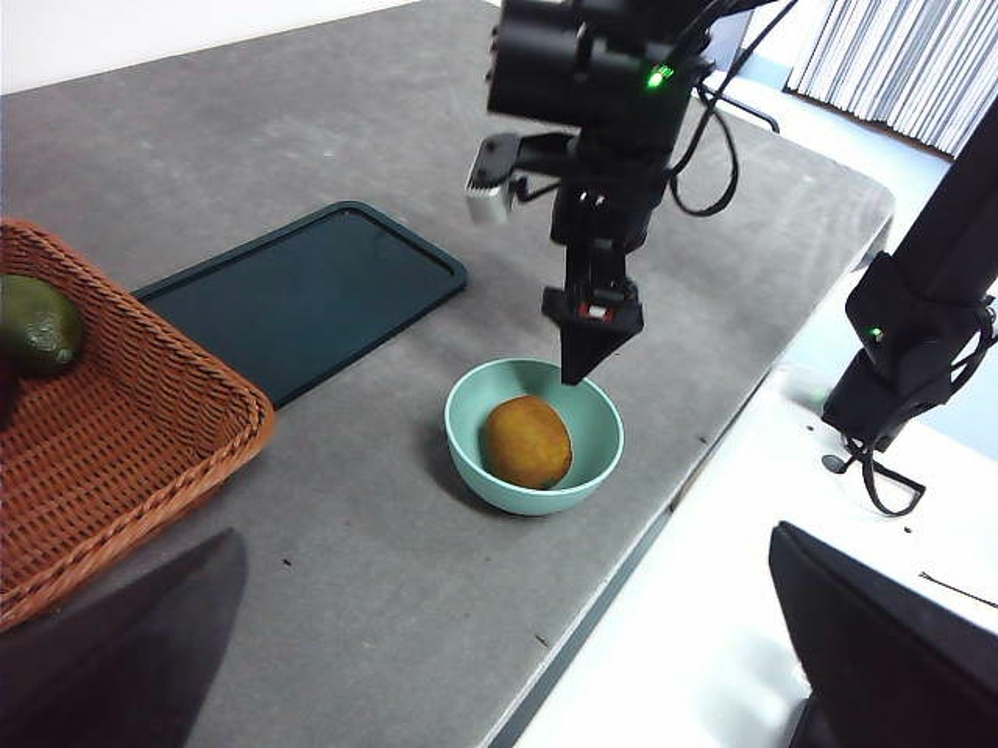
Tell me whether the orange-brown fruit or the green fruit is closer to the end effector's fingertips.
The orange-brown fruit is nearer.
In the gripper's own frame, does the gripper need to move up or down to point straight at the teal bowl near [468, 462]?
Go down.
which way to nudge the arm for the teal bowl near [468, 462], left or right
That's left.
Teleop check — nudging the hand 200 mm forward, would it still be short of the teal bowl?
yes
